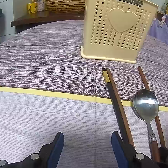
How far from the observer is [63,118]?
0.474 ft

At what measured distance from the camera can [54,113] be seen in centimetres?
14.9

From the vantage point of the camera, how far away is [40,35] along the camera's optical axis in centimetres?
35.6

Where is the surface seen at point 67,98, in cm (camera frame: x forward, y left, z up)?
(16.9, 2.4, -2.1)

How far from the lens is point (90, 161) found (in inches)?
4.20

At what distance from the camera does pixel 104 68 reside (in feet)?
0.734

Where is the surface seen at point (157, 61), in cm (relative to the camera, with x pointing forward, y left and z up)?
(30.3, -22.0, 7.6)

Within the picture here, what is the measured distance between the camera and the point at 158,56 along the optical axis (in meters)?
0.335

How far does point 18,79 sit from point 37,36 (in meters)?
0.218

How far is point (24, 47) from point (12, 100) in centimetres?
18.9

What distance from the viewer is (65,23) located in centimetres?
47.6

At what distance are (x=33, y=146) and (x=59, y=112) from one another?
2.18 inches

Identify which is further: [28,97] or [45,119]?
[28,97]

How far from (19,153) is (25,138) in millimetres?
21

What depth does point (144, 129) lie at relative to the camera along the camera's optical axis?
140 mm

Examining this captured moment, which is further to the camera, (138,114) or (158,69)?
(158,69)

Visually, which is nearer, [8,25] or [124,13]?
[124,13]
